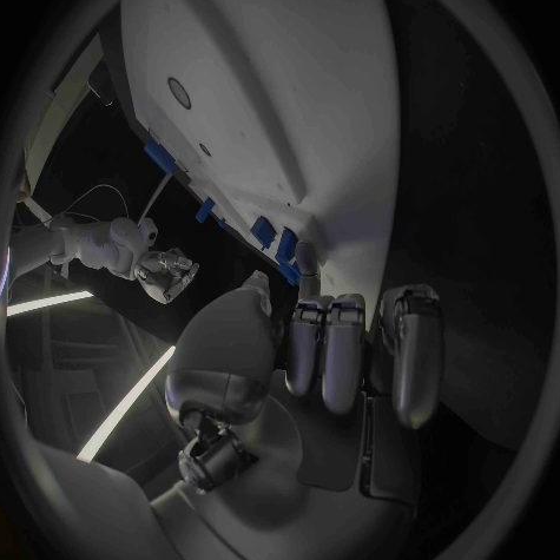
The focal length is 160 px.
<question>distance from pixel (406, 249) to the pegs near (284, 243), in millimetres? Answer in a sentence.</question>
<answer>The direct distance between pixel (406, 249) and the pegs near (284, 243) works out to 98 millimetres.</answer>
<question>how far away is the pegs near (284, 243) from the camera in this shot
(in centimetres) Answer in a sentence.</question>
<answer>The estimated depth of the pegs near (284, 243) from the camera is 14.3 centimetres.</answer>
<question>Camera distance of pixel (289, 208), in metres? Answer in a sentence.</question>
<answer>The depth of pixel (289, 208) is 0.126 metres.</answer>
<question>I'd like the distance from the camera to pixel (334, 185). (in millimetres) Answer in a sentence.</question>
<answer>In camera coordinates, pixel (334, 185) has a depth of 81 millimetres.</answer>
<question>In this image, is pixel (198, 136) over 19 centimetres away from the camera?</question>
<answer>no</answer>
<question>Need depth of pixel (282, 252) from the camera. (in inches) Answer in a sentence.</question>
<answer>The depth of pixel (282, 252) is 5.7 inches.</answer>
